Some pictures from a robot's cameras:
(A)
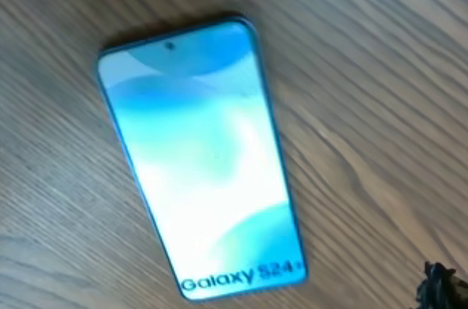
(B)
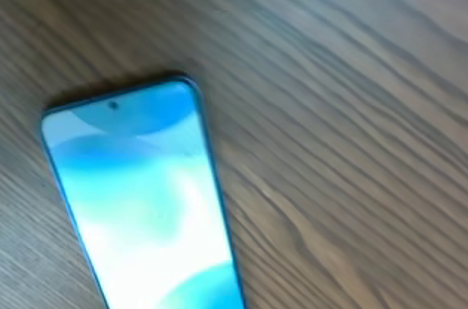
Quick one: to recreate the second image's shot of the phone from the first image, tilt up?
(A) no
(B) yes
B
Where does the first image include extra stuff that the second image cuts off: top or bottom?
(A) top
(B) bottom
B
